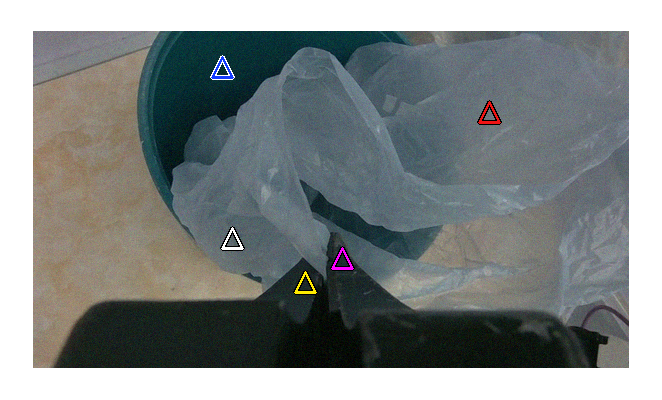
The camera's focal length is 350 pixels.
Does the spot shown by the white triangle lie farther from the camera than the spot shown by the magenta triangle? yes
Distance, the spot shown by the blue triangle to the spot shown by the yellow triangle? approximately 265 mm
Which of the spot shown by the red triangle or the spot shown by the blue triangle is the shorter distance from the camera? the spot shown by the red triangle
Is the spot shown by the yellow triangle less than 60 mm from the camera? no
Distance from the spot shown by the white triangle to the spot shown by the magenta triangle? approximately 77 mm
